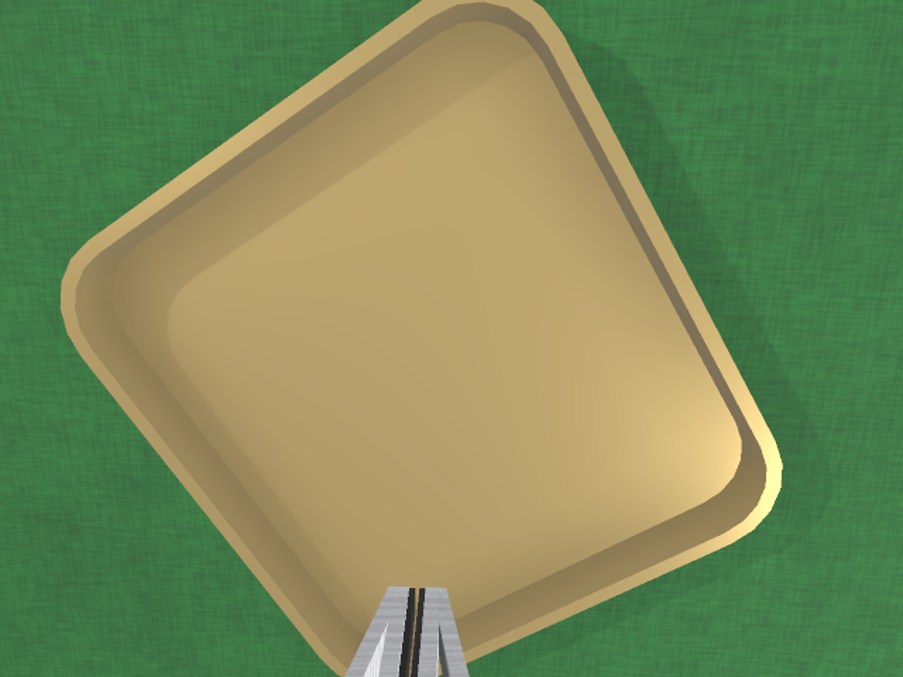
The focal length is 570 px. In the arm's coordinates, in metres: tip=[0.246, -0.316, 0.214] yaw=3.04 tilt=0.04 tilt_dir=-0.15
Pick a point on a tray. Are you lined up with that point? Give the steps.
Tray: pixel (429, 342)
Spot straight below the gripper: (458, 349)
Offset right in the picture ≈ -0.017 m
Offset up in the picture ≈ 0.004 m
Picture right, in the arm's axes = (cos(yaw), sin(yaw)) = (cos(3.04), sin(3.04)) = (-0.995, 0.101)
Picture up, in the arm's axes = (-sin(yaw), cos(yaw)) = (-0.101, -0.995)
Move = offset right × picture right + offset up × picture up = -0.017 × (-0.995, 0.101) + 0.004 × (-0.101, -0.995) = (0.017, -0.006) m
Goal = tip + move = (0.246, -0.316) + (0.017, -0.006) = (0.263, -0.322) m
Length of the move = √(0.017² + (-0.006)²) = 0.018 m
Lined up (within 0.02 m)? 0.018 < 0.02, so yes
